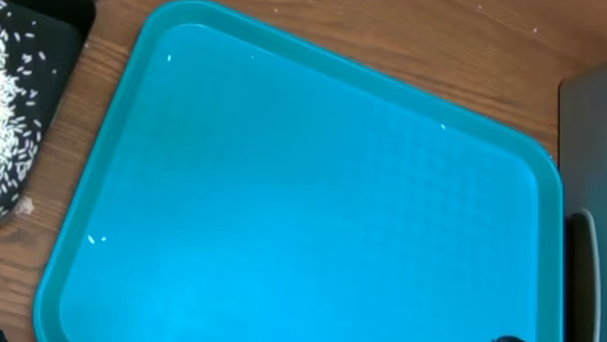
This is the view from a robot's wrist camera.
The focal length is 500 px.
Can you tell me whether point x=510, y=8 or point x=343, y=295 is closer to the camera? Point x=343, y=295.
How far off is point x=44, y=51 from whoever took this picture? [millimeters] 350 millimetres.
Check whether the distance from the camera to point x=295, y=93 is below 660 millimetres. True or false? True.
